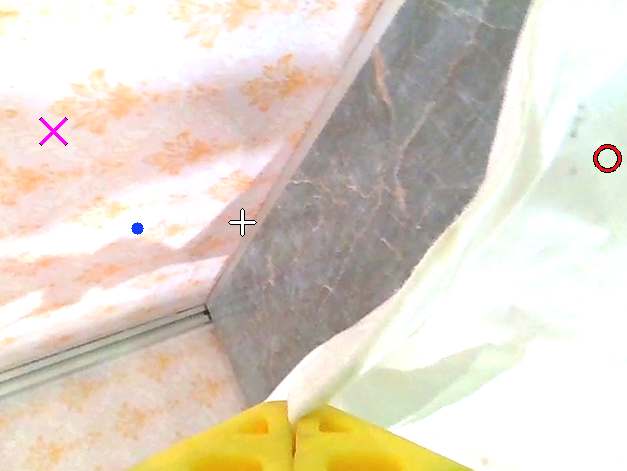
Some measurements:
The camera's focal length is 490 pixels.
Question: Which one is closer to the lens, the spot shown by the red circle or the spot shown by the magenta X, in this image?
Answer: spot shown by the red circle

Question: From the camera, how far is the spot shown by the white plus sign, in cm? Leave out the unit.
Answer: 56.6

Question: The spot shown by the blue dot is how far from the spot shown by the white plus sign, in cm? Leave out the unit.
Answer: 13.0

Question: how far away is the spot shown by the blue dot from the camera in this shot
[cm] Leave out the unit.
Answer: 47.1

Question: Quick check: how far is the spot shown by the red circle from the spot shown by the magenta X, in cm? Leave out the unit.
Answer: 29.9

